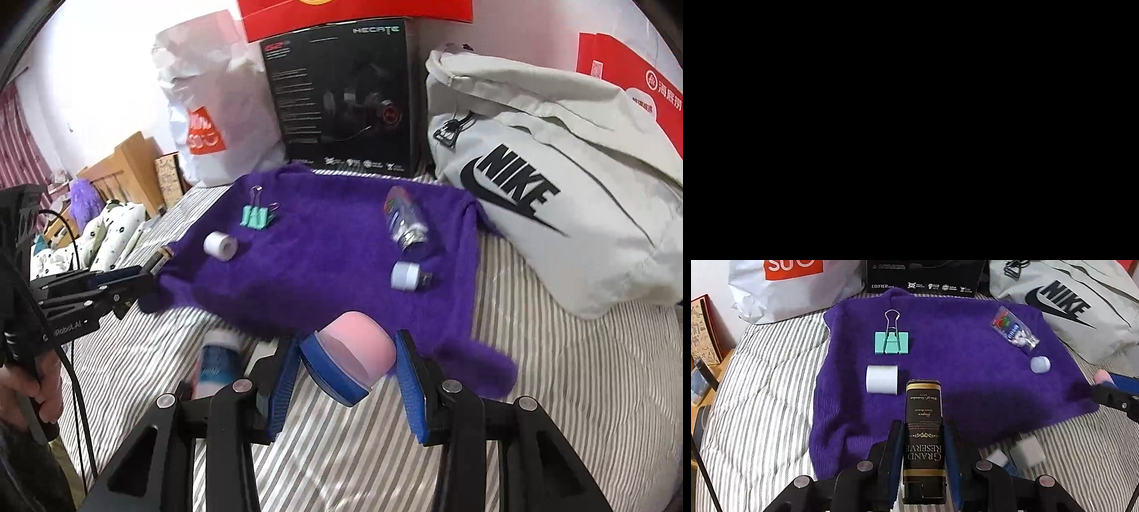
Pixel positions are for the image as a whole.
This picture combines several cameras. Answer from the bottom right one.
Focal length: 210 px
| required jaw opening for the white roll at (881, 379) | 31 mm |
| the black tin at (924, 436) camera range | 111 mm |
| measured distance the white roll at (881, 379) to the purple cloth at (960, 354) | 119 mm |
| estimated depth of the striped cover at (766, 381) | 212 mm |
